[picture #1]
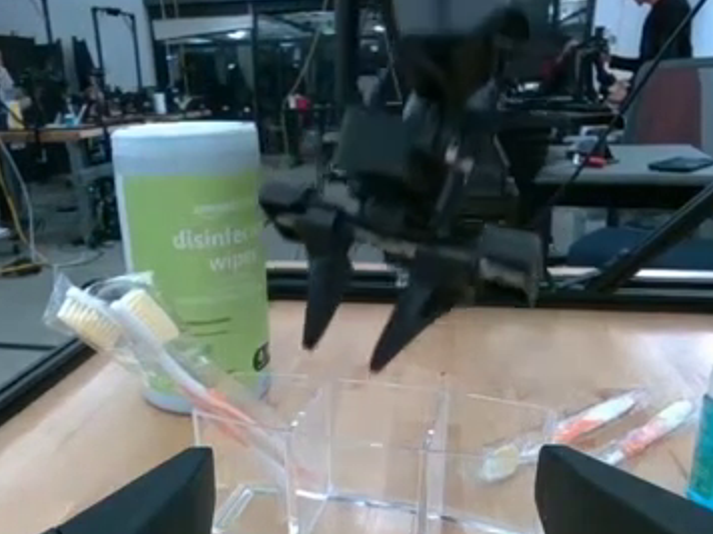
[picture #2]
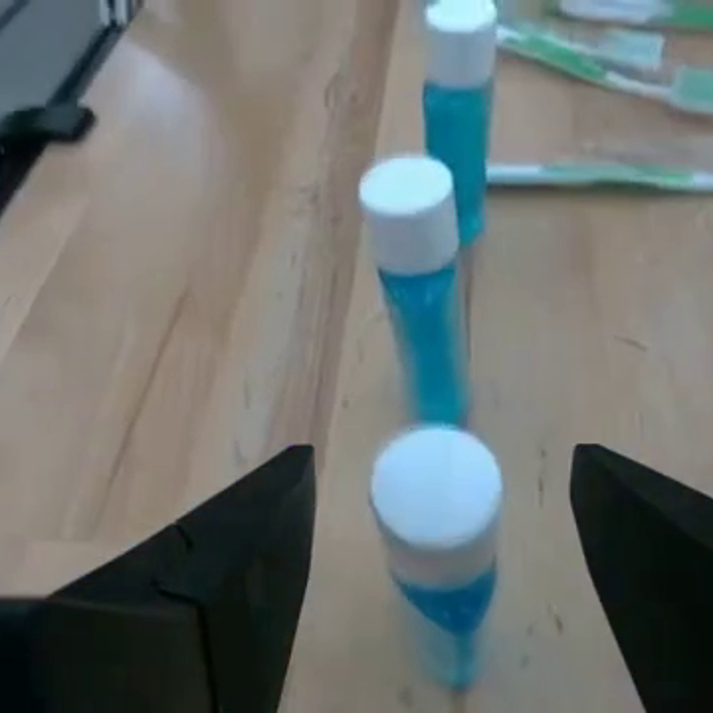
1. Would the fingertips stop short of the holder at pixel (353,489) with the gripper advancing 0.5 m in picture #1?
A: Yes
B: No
B
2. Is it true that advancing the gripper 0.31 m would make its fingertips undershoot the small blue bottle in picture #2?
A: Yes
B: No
B
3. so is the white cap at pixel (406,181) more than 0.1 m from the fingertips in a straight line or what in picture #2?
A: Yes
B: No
B
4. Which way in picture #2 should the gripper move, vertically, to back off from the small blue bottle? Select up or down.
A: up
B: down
B
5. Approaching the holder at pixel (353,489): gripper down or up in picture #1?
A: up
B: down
B
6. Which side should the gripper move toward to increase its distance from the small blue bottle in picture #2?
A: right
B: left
B
